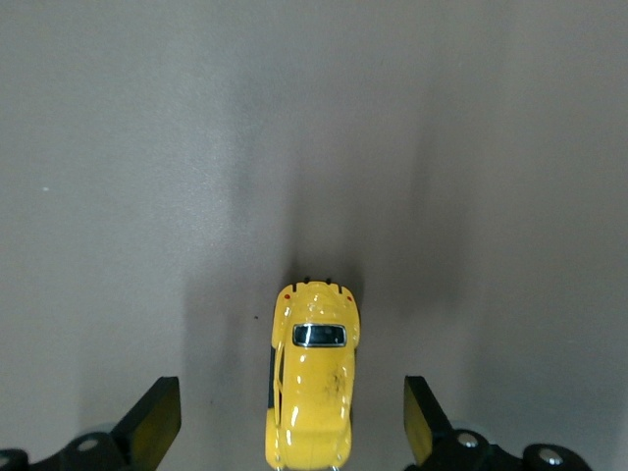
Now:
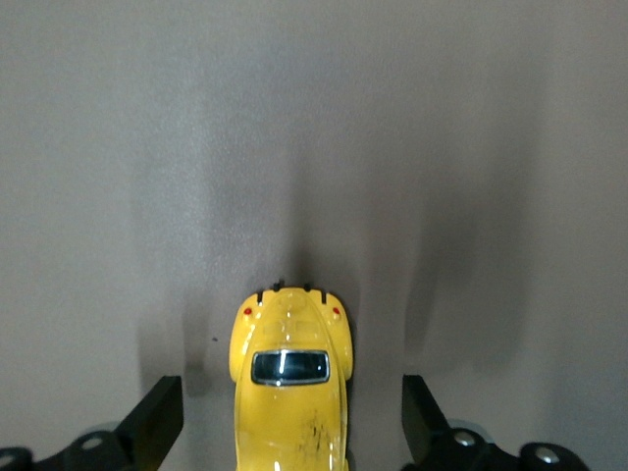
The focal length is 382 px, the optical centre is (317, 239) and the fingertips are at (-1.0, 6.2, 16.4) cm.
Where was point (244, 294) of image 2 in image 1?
[281, 285]
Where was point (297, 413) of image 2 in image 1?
[325, 366]
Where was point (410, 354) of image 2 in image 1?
[397, 335]
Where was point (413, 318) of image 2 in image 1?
[401, 308]
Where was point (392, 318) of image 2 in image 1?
[386, 307]
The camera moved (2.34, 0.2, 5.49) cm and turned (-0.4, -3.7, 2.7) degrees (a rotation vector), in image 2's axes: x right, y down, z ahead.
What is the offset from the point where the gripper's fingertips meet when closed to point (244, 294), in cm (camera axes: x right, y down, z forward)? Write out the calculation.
Match in image 1: (281, 285)
Lens distortion: small
Without the rotation = (281, 285) rotated by (0.4, 3.7, -2.7) degrees = (308, 283)
Disparity in x = 308 - 244 = 64 px
Pixels from centre = 308 - 317 = -9 px
Depth = (focal length * move right - pixels from centre * move ahead) / disparity = (382 * 2.34 - (-9) * 5.49) / 64 = (893.88 - (-49.41)) / 64 = 943.29 / 64 = 14.7 cm
Right of the camera = (x - centre x) * depth / focal length = (244 - 317) * 14.7 / 382 = -2.8 cm
Down from the camera = (y - centre y) * depth / focal length = (294 - 239) * 14.7 / 382 = 2.1 cm
Offset = (right, down, depth) - fingertips = (-2.8, 2.1, 14.7) - (-1.0, 6.2, 16.4) = (-1.8, -4.1, -1.7) cm
Would closing now pinch that exact spot? no
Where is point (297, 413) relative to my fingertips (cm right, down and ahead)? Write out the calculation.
Match in image 1: (325, 366)
Lens distortion: small
Without the rotation = (325, 366) rotated by (0.4, 3.7, -2.7) degrees = (356, 362)
Disparity in x = 356 - 297 = 59 px
Pixels from centre = 356 - 317 = 39 px
Depth = (focal length * move right - pixels from centre * move ahead) / disparity = (382 * 2.34 - 39 * 5.49) / 59 = (893.88 - 214.11) / 59 = 679.77 / 59 = 11.5 cm
Right of the camera = (x - centre x) * depth / focal length = (297 - 317) * 11.5 / 382 = -0.6 cm
Down from the camera = (y - centre y) * depth / focal length = (413 - 239) * 11.5 / 382 = 5.2 cm
Offset = (right, down, depth) - fingertips = (-0.6, 5.2, 11.5) - (-1.0, 6.2, 16.4) = (0.4, -1.0, -4.9) cm
Would closing now pinch that exact spot? maybe
